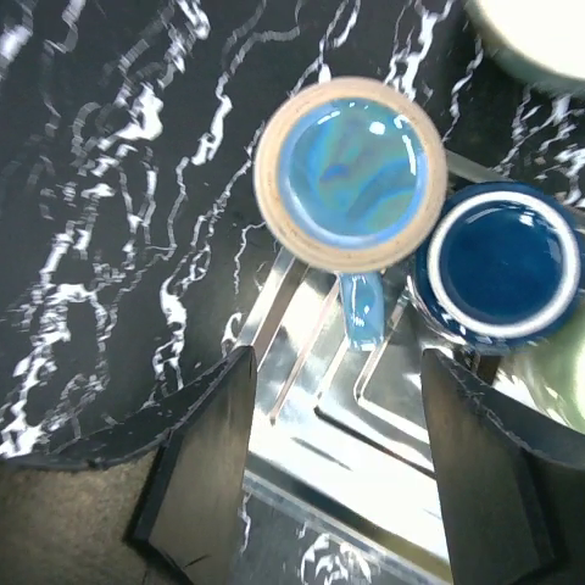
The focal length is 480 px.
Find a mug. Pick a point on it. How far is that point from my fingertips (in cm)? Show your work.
Where the fingertips would meet: pixel (338, 360), depth ≈ 14.9 cm
Mug: pixel (351, 161), depth ≈ 20.1 cm
Ahead = object depth - fingertip depth = 20.1 - 14.9 = 5.2 cm
Right of the fingertips ≈ 0.5 cm
Down from the fingertips ≈ -7.7 cm
Distance = sqrt(ahead^2 + right^2 + down^2) = sqrt(5.2^2 + 0.5^2 + (-7.7)^2) = 9.3 cm
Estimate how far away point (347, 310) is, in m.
0.230
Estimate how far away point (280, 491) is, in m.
0.324
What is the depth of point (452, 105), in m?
0.317
